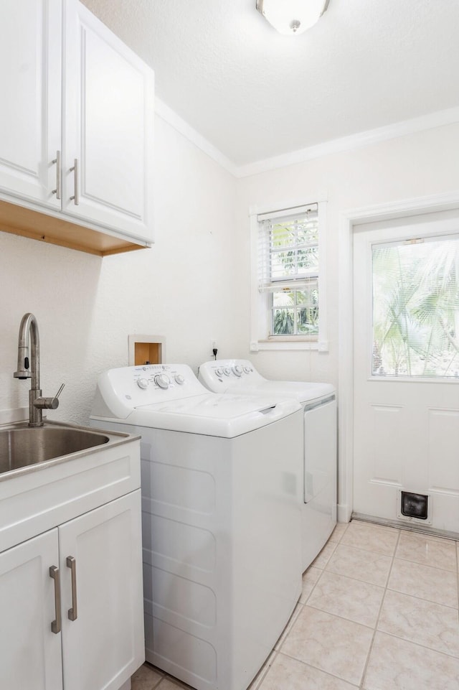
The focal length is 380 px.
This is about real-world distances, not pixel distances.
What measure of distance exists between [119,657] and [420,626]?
124 centimetres

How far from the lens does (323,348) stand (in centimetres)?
258

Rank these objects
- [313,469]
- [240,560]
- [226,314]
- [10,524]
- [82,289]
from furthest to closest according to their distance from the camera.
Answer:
[226,314] > [313,469] > [82,289] > [240,560] > [10,524]

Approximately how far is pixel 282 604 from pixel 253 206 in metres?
2.49

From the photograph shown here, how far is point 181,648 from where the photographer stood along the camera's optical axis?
4.32 feet

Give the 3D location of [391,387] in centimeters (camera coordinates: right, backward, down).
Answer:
(108, -252, 28)

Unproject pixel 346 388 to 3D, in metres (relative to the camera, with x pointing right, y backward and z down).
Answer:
(0.78, -2.52, 0.29)

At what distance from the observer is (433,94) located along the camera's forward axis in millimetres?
2072

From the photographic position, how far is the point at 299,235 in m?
2.77

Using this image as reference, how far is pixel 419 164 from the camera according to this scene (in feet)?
7.63

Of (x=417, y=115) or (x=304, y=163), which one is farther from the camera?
(x=304, y=163)

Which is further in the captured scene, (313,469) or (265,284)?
(265,284)

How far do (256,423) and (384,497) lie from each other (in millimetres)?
1678

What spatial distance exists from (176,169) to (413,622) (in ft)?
8.51

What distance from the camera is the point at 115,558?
1.13m

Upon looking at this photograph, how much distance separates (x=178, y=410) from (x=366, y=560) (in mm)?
1484

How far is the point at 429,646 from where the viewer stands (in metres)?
1.46

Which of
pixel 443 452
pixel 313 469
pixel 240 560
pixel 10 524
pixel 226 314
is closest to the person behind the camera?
pixel 10 524

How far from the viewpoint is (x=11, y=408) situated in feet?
4.52

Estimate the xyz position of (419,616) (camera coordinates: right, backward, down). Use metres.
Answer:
(0.82, -1.63, 1.18)

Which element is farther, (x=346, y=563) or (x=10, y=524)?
(x=346, y=563)

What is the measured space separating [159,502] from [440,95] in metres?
2.52

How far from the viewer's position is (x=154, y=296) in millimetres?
2115
